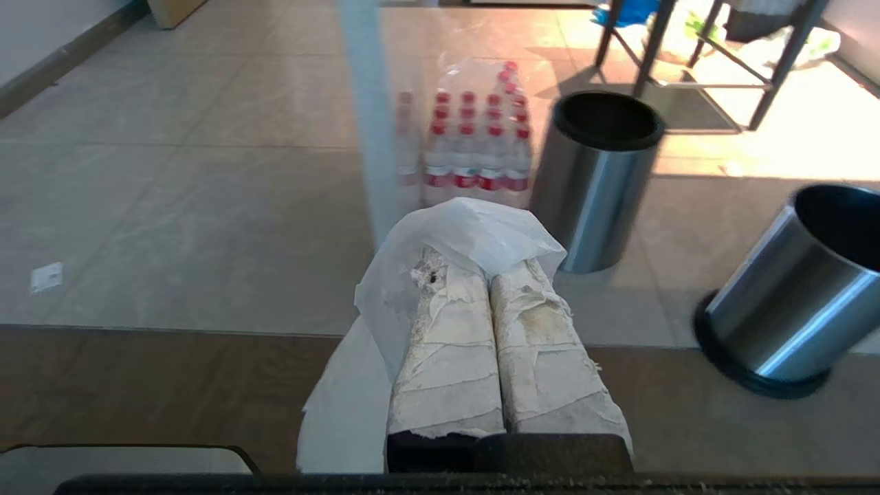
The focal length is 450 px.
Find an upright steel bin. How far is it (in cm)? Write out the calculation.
Location: (595, 179)
Edges: (540, 164), (641, 199)
Span in the image = √((641 − 540)² + (199 − 164)²) = 107 px
Physical span ≈ 20.8 cm
Distance = focal length × physical span / span in the image = 450 × 20.8 / 107 = 87.5 cm
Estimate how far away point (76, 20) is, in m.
1.693
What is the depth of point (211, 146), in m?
1.322
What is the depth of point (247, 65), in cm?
169.6
